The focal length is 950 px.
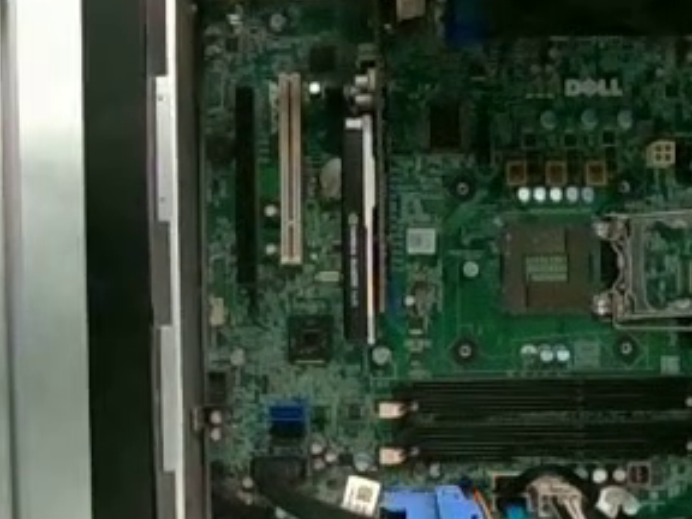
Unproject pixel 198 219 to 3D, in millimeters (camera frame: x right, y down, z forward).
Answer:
(-67, -17, 438)

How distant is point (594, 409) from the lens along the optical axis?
16.87 inches

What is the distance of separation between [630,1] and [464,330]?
0.163 metres

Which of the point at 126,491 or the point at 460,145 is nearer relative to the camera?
the point at 126,491

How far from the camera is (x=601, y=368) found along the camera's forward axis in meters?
0.432

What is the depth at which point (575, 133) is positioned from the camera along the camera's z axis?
43.9cm

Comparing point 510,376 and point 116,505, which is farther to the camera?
point 510,376

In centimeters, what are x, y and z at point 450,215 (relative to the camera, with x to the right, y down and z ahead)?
(4.9, -2.0, 44.0)

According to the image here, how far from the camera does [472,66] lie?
1.454 ft

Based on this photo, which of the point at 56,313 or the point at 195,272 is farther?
the point at 56,313

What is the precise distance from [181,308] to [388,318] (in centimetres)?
15.2

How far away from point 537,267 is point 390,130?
9.3cm

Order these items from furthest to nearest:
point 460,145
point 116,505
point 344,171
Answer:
1. point 460,145
2. point 344,171
3. point 116,505

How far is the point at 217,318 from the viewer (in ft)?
1.432

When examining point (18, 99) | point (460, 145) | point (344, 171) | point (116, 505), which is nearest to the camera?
point (116, 505)

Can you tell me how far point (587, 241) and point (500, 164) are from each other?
0.053 m

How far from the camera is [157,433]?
287 millimetres

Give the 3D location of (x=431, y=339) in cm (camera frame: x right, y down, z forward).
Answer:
(4.0, 3.7, 43.7)

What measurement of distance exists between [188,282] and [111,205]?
0.078 meters

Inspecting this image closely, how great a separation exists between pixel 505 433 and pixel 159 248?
0.205 metres

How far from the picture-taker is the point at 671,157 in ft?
1.398

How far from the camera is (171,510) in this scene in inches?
11.33

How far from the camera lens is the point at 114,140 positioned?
0.291 metres
